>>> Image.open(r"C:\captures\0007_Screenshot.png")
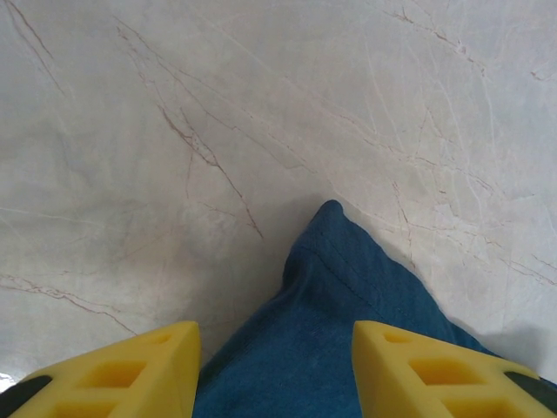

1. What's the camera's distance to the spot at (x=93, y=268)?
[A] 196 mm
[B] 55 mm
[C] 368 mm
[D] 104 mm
[D] 104 mm
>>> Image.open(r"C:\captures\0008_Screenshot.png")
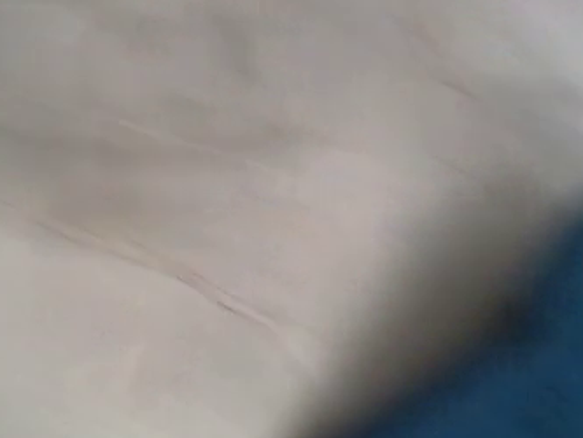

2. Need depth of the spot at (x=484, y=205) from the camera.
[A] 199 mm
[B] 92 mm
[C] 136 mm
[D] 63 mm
[C] 136 mm
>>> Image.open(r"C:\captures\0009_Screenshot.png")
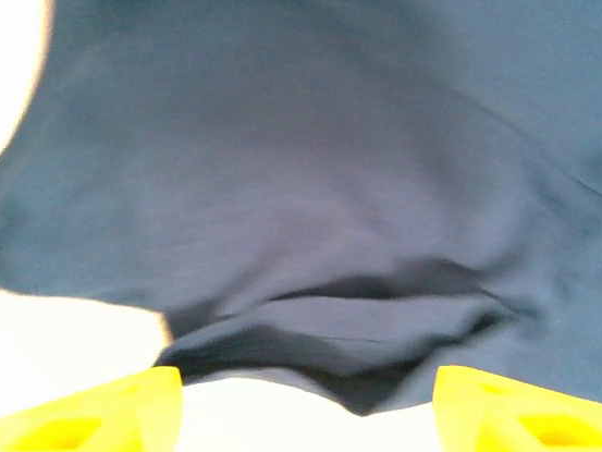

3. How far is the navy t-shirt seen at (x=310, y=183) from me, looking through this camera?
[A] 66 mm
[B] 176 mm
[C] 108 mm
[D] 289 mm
[B] 176 mm
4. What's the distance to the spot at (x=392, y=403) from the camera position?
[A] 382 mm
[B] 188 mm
[B] 188 mm
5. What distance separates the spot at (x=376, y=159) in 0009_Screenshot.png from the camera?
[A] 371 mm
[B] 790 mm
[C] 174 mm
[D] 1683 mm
[C] 174 mm
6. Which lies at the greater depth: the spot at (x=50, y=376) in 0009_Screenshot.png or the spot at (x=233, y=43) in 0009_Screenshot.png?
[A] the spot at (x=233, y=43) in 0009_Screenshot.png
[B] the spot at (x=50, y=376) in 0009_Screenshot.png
[B] the spot at (x=50, y=376) in 0009_Screenshot.png
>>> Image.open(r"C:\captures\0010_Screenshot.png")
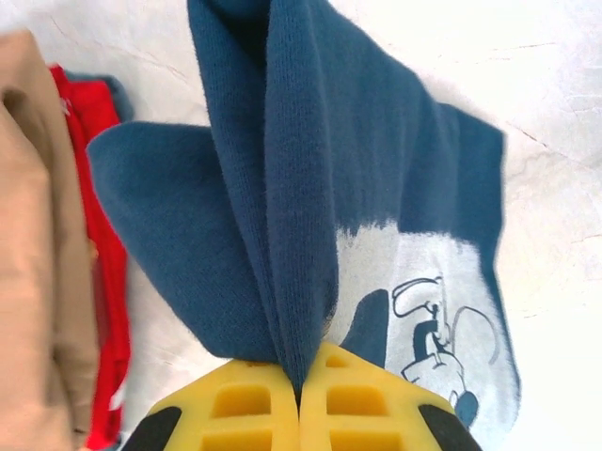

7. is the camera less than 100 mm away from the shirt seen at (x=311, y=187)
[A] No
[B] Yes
[B] Yes
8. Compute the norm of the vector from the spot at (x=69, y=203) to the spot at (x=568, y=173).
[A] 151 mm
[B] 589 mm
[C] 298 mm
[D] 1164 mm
[C] 298 mm
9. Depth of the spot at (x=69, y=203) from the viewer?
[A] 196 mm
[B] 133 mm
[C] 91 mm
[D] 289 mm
[A] 196 mm
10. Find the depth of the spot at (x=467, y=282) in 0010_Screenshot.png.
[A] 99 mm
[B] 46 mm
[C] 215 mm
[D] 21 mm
[C] 215 mm
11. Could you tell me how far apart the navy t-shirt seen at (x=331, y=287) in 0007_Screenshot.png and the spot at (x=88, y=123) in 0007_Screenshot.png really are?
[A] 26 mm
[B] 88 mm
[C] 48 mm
[B] 88 mm
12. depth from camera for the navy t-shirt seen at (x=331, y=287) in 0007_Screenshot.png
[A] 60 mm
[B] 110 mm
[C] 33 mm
[B] 110 mm
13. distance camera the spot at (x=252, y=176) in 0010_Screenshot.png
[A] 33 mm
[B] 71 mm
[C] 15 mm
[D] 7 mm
[B] 71 mm
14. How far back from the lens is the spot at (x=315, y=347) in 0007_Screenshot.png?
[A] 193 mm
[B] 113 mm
[B] 113 mm
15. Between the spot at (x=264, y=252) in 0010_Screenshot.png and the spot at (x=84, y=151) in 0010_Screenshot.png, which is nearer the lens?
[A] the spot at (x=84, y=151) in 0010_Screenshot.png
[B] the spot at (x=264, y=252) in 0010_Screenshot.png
[B] the spot at (x=264, y=252) in 0010_Screenshot.png
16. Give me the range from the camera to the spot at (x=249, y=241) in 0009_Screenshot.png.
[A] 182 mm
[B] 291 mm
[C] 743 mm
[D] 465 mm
[A] 182 mm
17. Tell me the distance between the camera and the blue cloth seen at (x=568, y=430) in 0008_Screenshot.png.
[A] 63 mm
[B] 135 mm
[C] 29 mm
[B] 135 mm
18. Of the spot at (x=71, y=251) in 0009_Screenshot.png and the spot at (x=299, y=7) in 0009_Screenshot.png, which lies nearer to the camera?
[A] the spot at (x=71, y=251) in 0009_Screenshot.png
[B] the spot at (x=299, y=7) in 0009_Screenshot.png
[B] the spot at (x=299, y=7) in 0009_Screenshot.png
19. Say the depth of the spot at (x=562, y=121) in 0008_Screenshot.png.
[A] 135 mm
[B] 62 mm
[A] 135 mm
